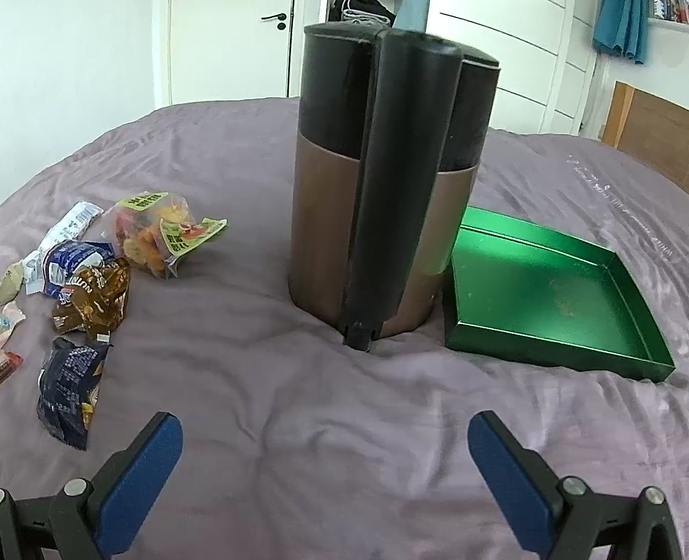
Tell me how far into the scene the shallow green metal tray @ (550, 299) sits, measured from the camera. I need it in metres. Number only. 0.330
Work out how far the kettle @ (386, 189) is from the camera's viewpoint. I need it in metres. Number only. 0.131
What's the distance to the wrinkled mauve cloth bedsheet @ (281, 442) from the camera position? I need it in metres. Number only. 0.170
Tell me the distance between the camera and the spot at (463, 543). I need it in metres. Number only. 0.125
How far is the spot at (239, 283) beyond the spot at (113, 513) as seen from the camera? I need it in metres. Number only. 0.227
